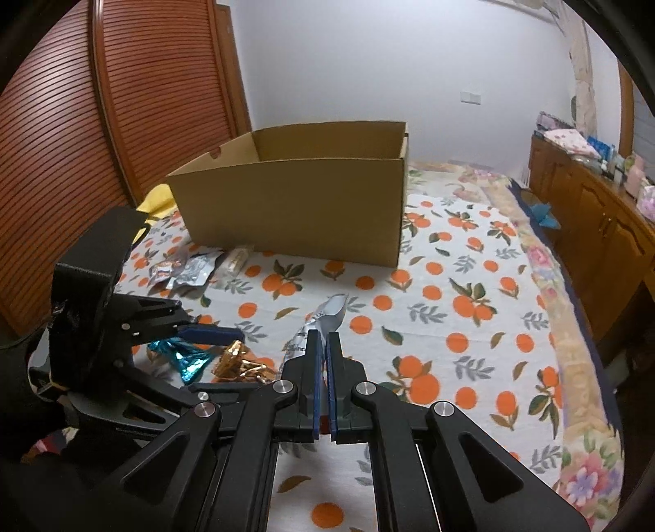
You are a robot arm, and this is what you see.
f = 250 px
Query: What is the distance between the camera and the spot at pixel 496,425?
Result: roughly 0.4 feet
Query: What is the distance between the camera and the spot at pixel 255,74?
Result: roughly 5.6 feet
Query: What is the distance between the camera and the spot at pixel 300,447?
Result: roughly 0.5 feet
